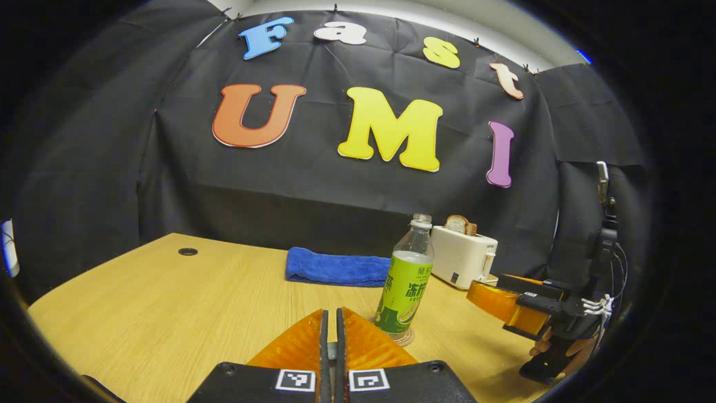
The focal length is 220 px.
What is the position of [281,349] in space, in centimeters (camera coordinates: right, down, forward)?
(-3.5, 8.1, 7.8)

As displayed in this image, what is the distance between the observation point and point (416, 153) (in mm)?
693

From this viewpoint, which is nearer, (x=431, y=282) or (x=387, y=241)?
(x=431, y=282)

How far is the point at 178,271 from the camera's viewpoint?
0.304 meters

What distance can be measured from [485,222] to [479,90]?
0.675 m

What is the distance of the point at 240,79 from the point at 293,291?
2.785 feet

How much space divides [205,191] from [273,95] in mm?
445

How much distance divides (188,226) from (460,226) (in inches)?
33.61

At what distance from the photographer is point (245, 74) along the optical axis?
637 mm

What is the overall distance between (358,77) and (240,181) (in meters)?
0.589

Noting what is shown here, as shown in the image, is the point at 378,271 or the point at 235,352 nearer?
the point at 235,352

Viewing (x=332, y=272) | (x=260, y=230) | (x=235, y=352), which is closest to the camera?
(x=235, y=352)

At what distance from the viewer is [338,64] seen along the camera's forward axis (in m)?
0.690

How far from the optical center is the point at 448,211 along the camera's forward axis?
2.322 ft

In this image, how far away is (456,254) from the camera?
0.525 m

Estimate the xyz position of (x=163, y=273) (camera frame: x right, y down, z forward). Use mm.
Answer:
(-372, 149, 276)

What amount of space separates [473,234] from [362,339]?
1.877 feet

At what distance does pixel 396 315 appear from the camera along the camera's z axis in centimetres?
25.0

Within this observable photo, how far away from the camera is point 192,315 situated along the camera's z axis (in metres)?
0.199

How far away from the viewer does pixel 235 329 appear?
0.207 meters

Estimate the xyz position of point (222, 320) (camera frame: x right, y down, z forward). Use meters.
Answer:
(-0.183, 0.184, 0.216)

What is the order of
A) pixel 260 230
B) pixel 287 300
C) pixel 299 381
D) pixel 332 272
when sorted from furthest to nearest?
pixel 260 230 > pixel 332 272 > pixel 287 300 > pixel 299 381

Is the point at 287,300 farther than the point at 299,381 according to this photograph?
Yes
